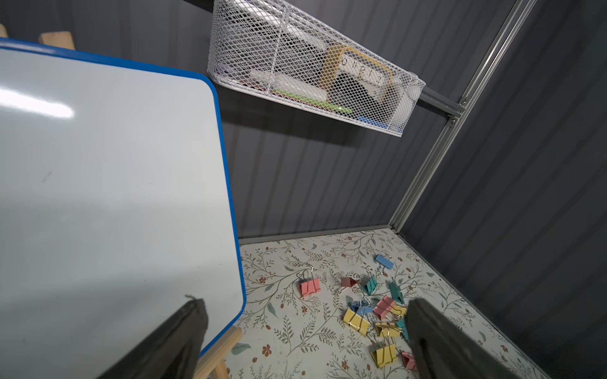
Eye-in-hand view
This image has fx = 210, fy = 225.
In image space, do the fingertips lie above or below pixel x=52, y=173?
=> Below
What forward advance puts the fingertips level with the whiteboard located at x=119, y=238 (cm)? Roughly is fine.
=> ~8 cm
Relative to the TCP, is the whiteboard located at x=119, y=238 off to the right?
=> Nope
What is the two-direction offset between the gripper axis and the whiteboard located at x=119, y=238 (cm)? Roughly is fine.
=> 16 cm left, 3 cm down
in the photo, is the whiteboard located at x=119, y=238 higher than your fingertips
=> Yep
